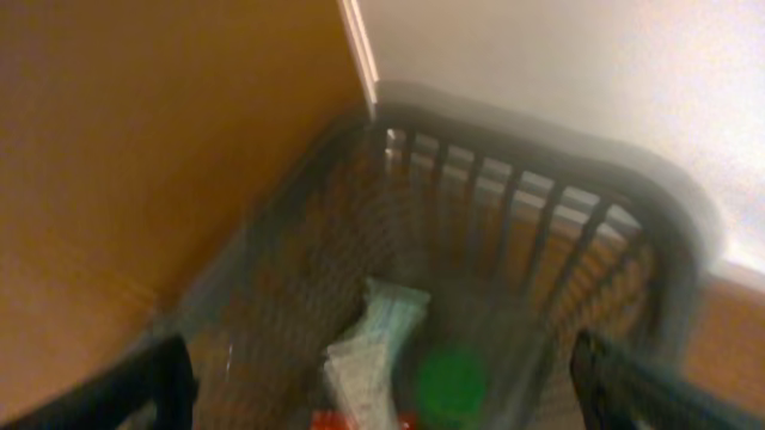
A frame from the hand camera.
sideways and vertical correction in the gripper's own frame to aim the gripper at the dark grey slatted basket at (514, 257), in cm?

To center the dark grey slatted basket at (514, 257) on the tool axis, the gripper moves 14.7 centimetres right and 16.2 centimetres down.

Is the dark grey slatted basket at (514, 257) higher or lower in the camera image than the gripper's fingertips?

The dark grey slatted basket at (514, 257) is higher in the camera image.

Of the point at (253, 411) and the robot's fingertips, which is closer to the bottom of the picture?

The point at (253, 411) is nearer the bottom of the picture than the robot's fingertips.

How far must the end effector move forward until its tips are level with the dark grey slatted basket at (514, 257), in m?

The dark grey slatted basket at (514, 257) is 0.301 metres ahead.

